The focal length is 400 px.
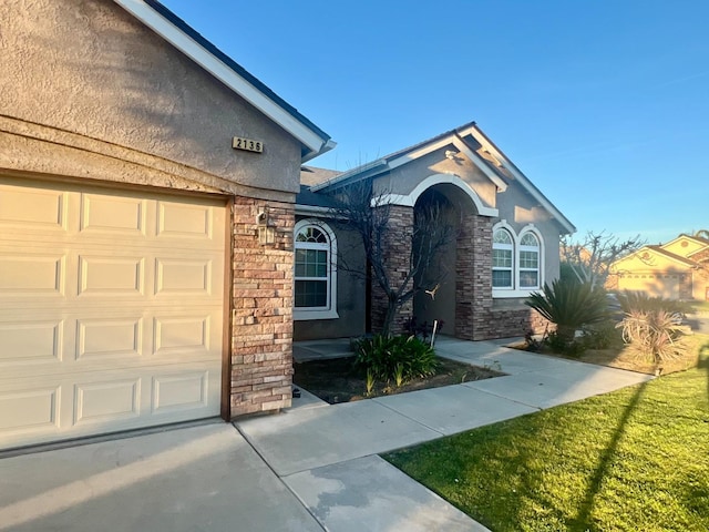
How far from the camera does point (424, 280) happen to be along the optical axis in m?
12.9

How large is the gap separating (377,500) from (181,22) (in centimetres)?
563

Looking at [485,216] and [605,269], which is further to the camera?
[605,269]

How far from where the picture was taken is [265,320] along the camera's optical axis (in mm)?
5598

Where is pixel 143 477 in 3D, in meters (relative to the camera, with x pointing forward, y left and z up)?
(3.83, 2.01, -2.01)

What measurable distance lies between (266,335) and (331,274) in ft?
20.6

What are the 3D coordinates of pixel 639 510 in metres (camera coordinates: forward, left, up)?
(3.47, -2.46, -2.10)

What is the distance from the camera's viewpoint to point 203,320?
5371 millimetres

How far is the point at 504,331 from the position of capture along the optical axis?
12.8m

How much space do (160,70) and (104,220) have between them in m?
1.95

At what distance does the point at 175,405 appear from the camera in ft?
17.0

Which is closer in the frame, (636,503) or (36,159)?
(636,503)

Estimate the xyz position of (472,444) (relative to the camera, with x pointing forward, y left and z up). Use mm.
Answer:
(4750, -1392, -2111)

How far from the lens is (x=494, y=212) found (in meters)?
12.5

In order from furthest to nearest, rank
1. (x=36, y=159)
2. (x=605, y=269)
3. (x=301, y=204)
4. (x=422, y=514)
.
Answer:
(x=605, y=269) → (x=301, y=204) → (x=36, y=159) → (x=422, y=514)

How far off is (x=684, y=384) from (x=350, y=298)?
802cm

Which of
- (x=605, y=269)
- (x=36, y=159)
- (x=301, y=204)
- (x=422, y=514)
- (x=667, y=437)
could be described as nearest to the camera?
(x=422, y=514)

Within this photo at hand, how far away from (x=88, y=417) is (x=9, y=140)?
10.3 feet

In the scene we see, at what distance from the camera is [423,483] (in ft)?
12.6

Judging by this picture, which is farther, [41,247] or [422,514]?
[41,247]

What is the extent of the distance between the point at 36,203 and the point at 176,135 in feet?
5.57

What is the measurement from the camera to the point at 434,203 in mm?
13281

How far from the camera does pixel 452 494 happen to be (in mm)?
3664
